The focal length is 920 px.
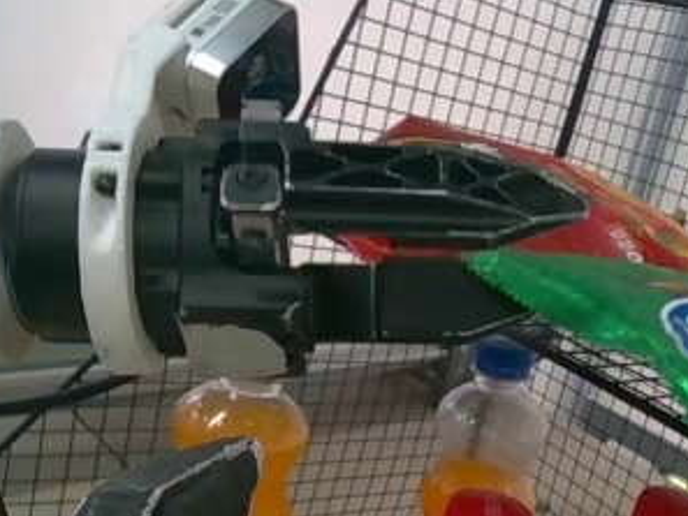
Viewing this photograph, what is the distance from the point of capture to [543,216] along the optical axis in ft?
0.72

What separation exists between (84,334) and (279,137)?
2.75 inches

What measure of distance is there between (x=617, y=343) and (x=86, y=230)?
122mm

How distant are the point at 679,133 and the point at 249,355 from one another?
0.75 meters

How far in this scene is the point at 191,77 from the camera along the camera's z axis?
238 mm

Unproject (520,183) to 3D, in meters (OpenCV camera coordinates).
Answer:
(0.042, -0.017, 0.218)

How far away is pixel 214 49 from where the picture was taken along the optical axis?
0.24m

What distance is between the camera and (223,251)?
0.709 feet

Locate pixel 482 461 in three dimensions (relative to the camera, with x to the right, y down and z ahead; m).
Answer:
(0.067, 0.098, 0.431)

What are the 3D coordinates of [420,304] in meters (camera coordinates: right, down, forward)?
(0.020, 0.012, 0.242)

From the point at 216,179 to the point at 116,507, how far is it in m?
0.15

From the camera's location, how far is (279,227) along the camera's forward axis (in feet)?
0.69

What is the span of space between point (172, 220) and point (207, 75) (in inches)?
1.53

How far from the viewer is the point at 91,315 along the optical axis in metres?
0.22

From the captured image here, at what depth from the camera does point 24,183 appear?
22.7 centimetres

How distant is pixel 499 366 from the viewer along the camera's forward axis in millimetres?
423

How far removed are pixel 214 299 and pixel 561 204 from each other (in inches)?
3.33

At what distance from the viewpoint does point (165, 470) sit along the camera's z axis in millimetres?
86
